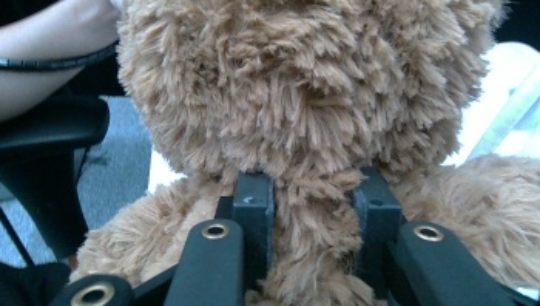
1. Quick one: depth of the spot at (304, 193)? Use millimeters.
87 mm.
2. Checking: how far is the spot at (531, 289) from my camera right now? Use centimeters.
It's roughly 8.0 cm from the lens.
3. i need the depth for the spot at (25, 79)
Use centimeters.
Roughly 33.9 cm.
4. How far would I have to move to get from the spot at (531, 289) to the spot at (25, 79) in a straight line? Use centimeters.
About 42.0 cm.
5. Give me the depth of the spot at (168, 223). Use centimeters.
I'd say 10.7 cm.
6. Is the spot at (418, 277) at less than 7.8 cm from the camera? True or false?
true
